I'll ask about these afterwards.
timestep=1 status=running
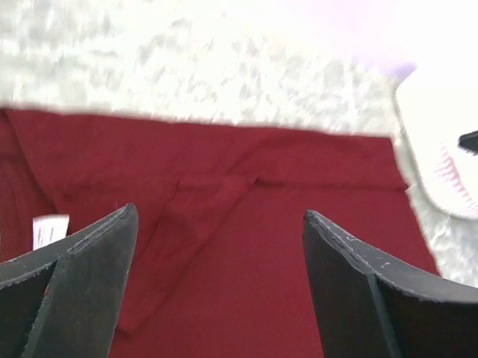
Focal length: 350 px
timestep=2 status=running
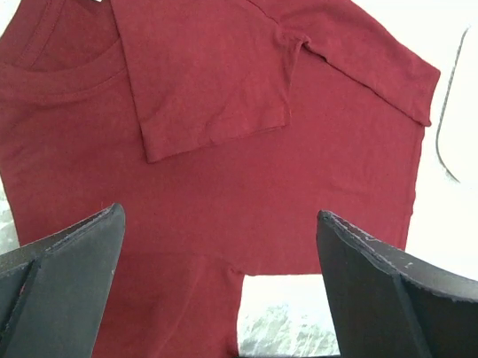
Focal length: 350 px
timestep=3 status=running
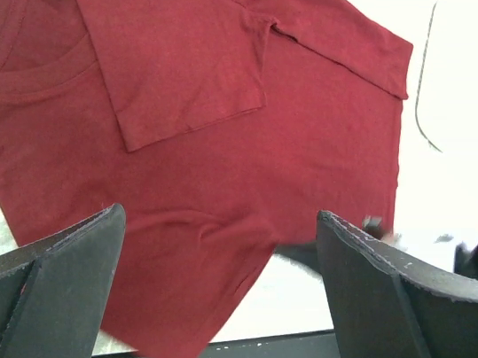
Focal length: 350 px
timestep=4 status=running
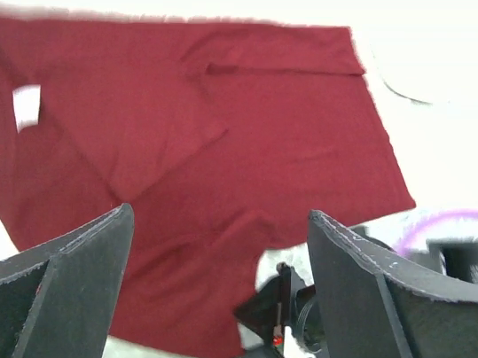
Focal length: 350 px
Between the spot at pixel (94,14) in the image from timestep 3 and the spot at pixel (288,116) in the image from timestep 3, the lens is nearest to the spot at pixel (94,14) in the image from timestep 3.
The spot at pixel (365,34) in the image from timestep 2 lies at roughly 0.488 metres from the camera.
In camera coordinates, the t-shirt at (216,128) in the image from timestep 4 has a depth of 0.488 metres.
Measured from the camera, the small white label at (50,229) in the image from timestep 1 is 0.302 metres away.
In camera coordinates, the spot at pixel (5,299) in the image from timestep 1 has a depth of 0.064 metres.
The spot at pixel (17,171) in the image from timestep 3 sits 0.265 metres from the camera.
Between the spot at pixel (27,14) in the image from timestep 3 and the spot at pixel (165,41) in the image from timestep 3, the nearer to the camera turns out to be the spot at pixel (27,14) in the image from timestep 3.
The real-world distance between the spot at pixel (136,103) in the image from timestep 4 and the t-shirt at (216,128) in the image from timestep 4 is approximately 0.114 metres.
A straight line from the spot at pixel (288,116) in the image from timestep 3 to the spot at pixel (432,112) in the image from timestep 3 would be 0.366 metres long.
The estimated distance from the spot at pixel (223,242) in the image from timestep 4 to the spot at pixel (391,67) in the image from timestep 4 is 0.540 metres.
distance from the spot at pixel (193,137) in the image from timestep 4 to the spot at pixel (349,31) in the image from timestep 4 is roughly 0.433 metres
